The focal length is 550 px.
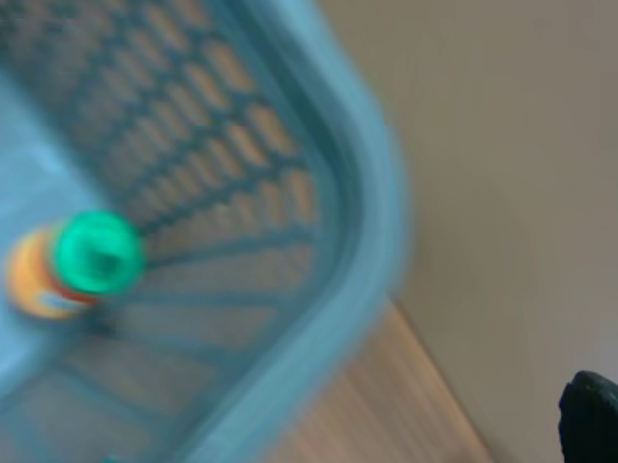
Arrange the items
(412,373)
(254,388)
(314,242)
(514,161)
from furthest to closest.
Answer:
(412,373), (514,161), (314,242), (254,388)

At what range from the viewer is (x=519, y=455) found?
616 millimetres

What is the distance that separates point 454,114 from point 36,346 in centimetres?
35.1

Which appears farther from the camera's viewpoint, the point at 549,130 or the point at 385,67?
the point at 385,67

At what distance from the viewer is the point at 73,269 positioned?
303 millimetres

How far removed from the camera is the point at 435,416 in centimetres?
60.6

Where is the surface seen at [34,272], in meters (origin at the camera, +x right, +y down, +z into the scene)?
(-0.171, 0.026, 0.330)

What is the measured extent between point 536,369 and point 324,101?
1.342ft

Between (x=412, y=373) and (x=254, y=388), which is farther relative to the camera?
(x=412, y=373)

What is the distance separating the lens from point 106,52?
0.292 meters

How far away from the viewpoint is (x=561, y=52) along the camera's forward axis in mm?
346

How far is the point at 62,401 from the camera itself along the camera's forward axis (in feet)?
1.250

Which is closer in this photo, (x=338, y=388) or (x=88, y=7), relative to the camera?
(x=88, y=7)

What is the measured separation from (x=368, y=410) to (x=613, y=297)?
25.3 centimetres

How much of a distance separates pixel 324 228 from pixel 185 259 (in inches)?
5.06

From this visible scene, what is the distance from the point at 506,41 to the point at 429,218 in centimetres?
18.5

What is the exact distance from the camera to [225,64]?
0.245 m

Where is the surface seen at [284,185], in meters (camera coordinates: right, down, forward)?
(-0.012, -0.022, 0.259)

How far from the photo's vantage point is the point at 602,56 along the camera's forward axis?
33.2 centimetres

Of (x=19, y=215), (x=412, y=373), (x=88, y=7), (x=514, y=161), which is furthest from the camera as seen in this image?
(x=412, y=373)

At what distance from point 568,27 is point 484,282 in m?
0.243

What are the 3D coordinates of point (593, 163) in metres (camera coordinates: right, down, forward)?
(0.191, -0.046, 0.375)

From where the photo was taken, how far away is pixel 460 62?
0.396 metres
